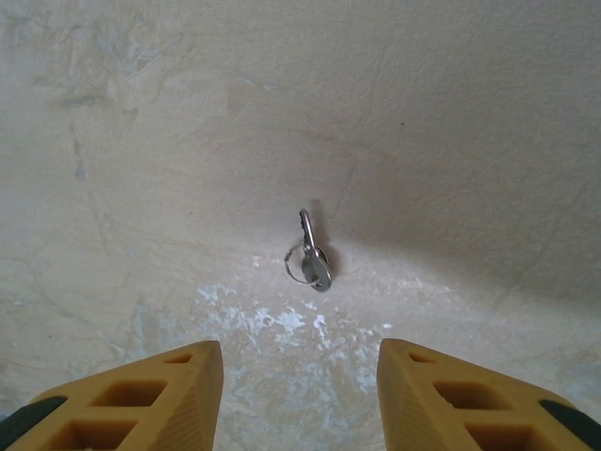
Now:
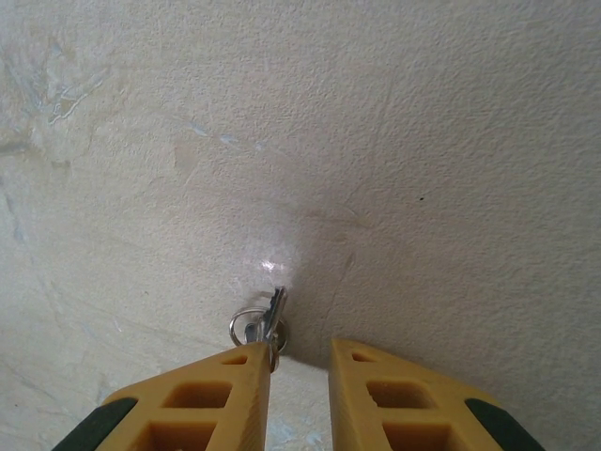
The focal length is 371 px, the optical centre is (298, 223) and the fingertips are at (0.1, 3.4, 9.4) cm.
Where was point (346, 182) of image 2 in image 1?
[352, 114]
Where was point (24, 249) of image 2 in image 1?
[84, 186]
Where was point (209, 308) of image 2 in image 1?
[243, 221]
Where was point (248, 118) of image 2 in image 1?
[286, 71]
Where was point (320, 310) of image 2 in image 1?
[329, 212]
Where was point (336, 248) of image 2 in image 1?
[343, 163]
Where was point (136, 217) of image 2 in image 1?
[190, 150]
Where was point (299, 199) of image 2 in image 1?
[318, 128]
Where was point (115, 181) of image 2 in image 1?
[175, 123]
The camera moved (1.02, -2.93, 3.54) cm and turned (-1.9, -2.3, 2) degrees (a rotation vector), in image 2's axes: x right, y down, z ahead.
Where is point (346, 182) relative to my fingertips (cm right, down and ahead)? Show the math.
In image 1: (352, 114)
Lens distortion: small
Corrected for the turn = (352, 114) rotated by (1.9, 2.3, -2) degrees = (364, 98)
Parallax in y = 98 - 182 = -84 px
Pixels from centre = 98 - 223 = -125 px
Depth = (focal length * move down - pixels from centre * move ahead) / parallax = (371 * (-2.93) - (-125) * 3.54) / (-84) = (-1087.03 - (-442.5)) / (-84) = -644.53 / (-84) = 7.7 cm
Right of the camera = (x - centre x) * depth / focal length = (346 - 298) * 7.7 / 371 = 1.0 cm
Down from the camera = (y - centre y) * depth / focal length = (182 - 223) * 7.7 / 371 = -0.9 cm
From the fingertips = (right, down, depth) - fingertips = (1.0, -0.9, 7.7) - (0.1, 3.4, 9.4) = (0.9, -4.3, -1.7) cm
Between the fingers? no
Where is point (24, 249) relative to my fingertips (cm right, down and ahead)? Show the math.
In image 1: (84, 186)
Lens distortion: small
Corrected for the turn = (84, 186) rotated by (1.9, 2.3, -2) degrees = (101, 182)
Parallax in x = 101 - 24 = 77 px
Pixels from centre = 101 - 298 = -197 px
Depth = (focal length * move right - pixels from centre * move ahead) / parallax = (371 * 1.02 - (-197) * 3.54) / 77 = (378.42 - (-697.38)) / 77 = 1075.8 / 77 = 14.0 cm
Right of the camera = (x - centre x) * depth / focal length = (24 - 298) * 14.0 / 371 = -10.3 cm
Down from the camera = (y - centre y) * depth / focal length = (249 - 223) * 14.0 / 371 = 1.0 cm
From the fingertips = (right, down, depth) - fingertips = (-10.3, 1.0, 14.0) - (0.1, 3.4, 9.4) = (-10.4, -2.4, 4.6) cm
Between the fingers? no
